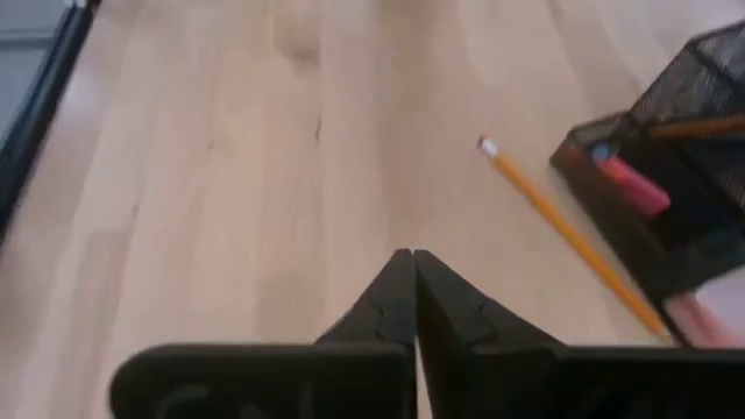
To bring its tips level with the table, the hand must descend 0.148 meters.
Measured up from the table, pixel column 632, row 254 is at 0.017 meters.
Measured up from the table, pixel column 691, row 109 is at 0.073 meters.
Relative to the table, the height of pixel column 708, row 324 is 0.021 meters.
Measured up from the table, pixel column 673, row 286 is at 0.025 meters.
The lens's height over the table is 0.253 meters.
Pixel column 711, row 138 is 0.067 meters above the table.
